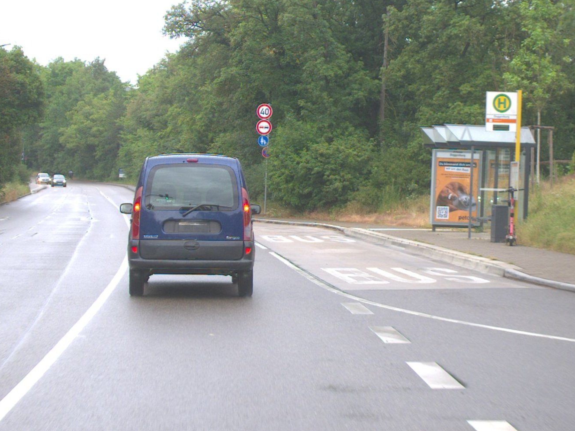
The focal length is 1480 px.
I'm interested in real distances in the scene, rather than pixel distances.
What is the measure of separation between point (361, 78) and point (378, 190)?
19.8 feet

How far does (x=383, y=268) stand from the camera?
25.3m

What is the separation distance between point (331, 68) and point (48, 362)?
141 ft

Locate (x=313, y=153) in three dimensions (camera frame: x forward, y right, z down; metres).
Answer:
(55.15, 0.97, -2.30)

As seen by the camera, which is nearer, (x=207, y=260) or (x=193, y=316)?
(x=193, y=316)

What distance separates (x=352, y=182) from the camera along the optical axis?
52.9 m

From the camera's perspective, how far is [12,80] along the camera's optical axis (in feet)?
204

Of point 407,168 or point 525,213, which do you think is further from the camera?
point 407,168

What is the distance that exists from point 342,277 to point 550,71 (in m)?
29.3

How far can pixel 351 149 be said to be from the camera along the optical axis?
54.2 meters

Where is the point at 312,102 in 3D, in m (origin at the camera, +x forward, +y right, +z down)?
(59.02, 1.00, -4.48)

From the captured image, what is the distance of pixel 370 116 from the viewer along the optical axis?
183ft

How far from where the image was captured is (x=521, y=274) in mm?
23642

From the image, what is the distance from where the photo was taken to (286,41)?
5859 centimetres

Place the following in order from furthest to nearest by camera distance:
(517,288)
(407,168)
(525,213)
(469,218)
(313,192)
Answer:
(313,192), (407,168), (469,218), (525,213), (517,288)

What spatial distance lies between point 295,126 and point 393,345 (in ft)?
139

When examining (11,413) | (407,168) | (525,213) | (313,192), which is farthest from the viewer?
(313,192)

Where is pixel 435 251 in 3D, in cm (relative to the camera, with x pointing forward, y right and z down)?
(3061, 306, 74)

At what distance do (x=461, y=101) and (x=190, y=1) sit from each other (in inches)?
668

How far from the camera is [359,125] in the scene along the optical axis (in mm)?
55378

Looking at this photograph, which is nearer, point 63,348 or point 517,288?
point 63,348

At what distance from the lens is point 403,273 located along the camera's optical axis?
2373 centimetres

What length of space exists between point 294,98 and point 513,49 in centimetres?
1039
